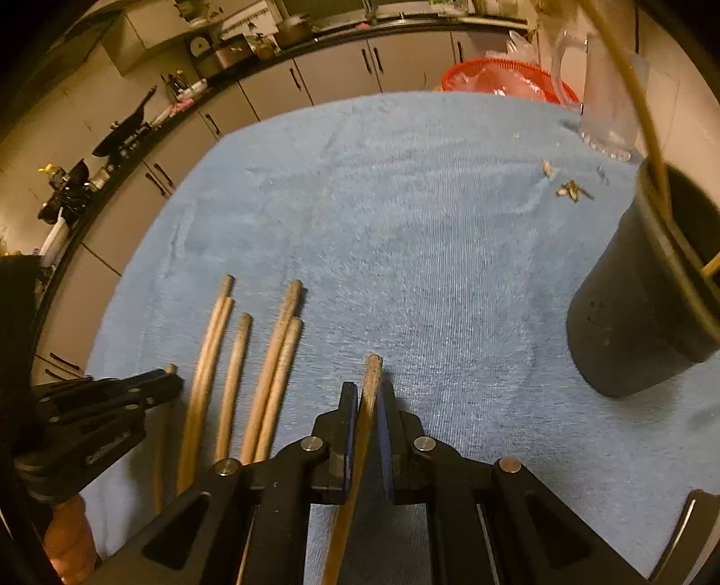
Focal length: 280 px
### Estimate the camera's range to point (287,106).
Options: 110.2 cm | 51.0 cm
110.2 cm

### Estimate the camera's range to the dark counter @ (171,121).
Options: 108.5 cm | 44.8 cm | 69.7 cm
69.7 cm

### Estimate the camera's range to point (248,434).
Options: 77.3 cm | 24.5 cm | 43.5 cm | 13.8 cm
13.8 cm

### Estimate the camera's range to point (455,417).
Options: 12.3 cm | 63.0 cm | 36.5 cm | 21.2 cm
12.3 cm

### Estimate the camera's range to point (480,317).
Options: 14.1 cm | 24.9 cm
14.1 cm

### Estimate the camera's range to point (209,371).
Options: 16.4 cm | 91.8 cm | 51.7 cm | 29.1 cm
16.4 cm

